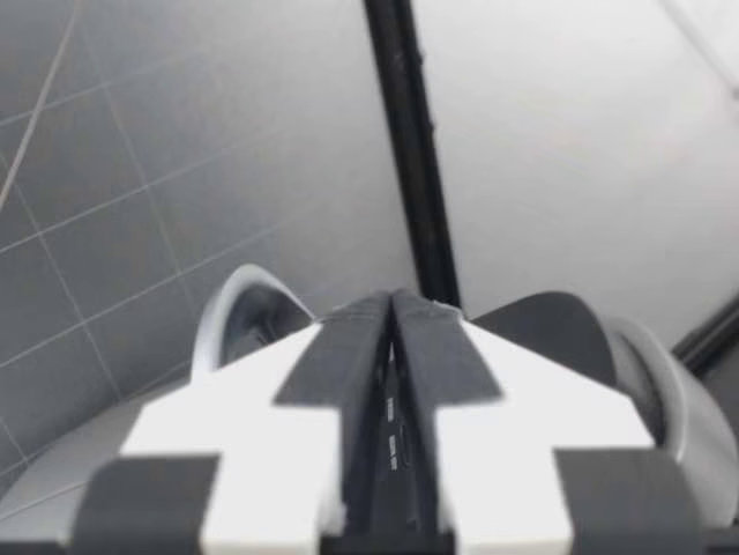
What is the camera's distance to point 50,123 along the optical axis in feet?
1.02

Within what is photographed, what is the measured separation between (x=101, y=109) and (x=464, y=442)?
0.30 meters

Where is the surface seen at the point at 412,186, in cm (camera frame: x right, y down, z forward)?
(1.2, -5.2, 44.5)

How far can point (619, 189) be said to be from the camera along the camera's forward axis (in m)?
0.58

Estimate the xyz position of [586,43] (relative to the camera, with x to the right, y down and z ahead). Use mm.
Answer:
(132, -157, 502)

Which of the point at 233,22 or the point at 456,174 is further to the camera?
the point at 456,174

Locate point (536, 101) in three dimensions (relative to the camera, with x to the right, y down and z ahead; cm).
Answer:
(9.5, -11.4, 48.8)

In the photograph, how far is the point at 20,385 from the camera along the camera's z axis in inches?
13.40

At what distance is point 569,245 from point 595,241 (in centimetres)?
3.1

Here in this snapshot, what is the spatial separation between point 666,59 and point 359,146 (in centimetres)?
28.9

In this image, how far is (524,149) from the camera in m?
0.49

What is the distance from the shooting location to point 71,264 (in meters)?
0.34

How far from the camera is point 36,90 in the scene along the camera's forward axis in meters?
0.30

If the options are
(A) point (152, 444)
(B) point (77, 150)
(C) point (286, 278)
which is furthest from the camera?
(C) point (286, 278)

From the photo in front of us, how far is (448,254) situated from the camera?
46.8cm

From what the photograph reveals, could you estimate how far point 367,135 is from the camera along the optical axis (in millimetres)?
423

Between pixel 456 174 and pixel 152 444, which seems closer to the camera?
pixel 152 444

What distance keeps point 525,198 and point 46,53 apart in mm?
317

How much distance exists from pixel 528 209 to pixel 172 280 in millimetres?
255

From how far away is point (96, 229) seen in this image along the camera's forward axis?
33.9 cm

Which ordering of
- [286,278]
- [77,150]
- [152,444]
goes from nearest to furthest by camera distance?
[152,444], [77,150], [286,278]

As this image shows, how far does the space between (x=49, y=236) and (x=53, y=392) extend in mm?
78

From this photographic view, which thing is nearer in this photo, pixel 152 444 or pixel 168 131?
pixel 152 444
